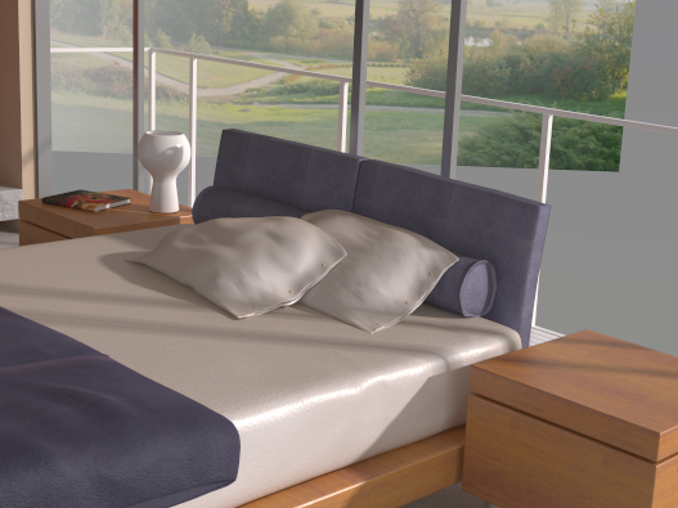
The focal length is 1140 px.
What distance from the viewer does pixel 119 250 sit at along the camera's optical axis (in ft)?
14.1

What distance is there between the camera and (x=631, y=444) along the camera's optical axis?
284 cm

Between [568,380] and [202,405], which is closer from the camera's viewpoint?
[202,405]

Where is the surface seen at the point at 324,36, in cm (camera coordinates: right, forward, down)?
(-28, 2335, -444)

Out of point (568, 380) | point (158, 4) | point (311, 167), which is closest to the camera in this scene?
point (568, 380)

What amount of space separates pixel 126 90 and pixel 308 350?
20.9 metres

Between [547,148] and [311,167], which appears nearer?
[311,167]

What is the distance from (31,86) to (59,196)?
184 centimetres

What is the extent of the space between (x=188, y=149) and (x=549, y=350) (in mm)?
2137

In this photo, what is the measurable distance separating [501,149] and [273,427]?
21659 mm

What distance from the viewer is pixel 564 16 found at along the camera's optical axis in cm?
2345

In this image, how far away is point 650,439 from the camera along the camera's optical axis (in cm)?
279

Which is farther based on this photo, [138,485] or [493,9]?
[493,9]

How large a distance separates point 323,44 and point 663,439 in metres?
21.2

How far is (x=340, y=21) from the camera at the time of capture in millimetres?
23270

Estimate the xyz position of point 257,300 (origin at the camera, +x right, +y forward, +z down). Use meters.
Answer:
(-0.25, 3.64, 0.15)

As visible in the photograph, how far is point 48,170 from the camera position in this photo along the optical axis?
686 cm

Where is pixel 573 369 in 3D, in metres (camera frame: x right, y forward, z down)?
(0.66, 3.20, 0.33)

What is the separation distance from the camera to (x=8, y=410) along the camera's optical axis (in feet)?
8.84

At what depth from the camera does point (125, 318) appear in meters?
3.51

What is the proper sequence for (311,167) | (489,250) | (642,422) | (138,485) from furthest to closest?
(311,167) → (489,250) → (642,422) → (138,485)

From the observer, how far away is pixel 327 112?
77.8 feet

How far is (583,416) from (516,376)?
0.26 metres
